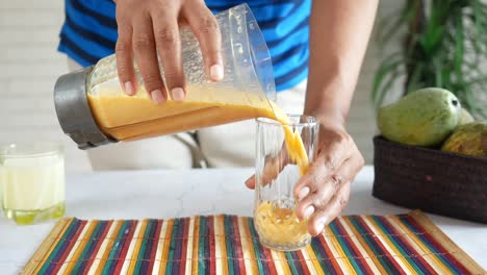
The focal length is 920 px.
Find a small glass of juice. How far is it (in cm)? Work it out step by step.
Position in the image: (282, 178)
Opposite edges: (277, 249), (287, 116)
Span in the image = sqrt((287 - 277)^2 + (249 - 116)^2) = 133 px
True span ≈ 14.4 cm
Depth = focal length * true span / span in the image = 920 * 14.4 / 133 = 99.6 cm
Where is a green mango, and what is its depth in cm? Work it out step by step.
Position in the image: (420, 118)
Opposite edges: (379, 127), (461, 107)
Span in the image = sqrt((461 - 379)^2 + (127 - 107)^2) = 84 px
True span ≈ 10.3 cm
Depth = focal length * true span / span in the image = 920 * 10.3 / 84 = 112.8 cm
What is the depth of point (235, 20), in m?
0.922
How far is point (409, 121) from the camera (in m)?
1.118
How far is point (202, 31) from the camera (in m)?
0.897
